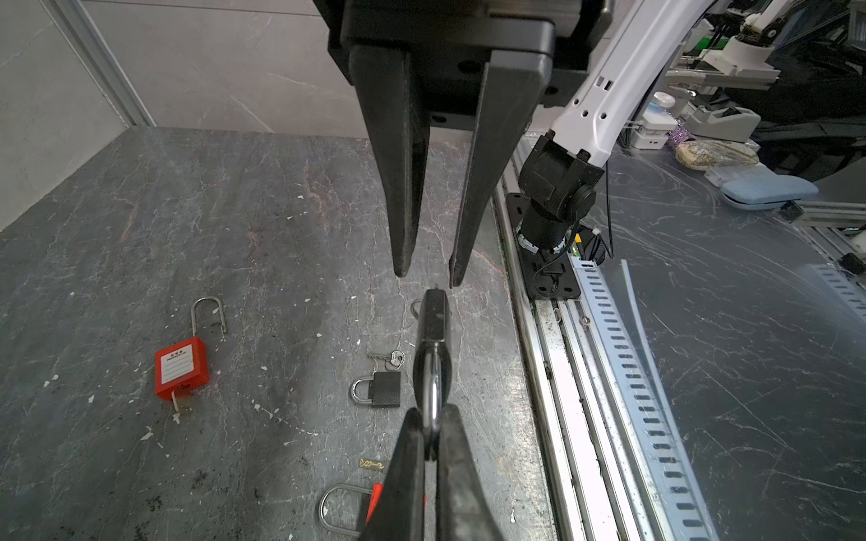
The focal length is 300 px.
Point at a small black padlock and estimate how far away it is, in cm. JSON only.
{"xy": [383, 391], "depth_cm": 30.8}
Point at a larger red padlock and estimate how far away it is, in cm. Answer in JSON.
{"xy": [181, 373], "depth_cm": 30.0}
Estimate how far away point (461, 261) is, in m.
0.125
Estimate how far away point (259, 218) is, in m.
0.467
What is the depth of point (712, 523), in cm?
26.4
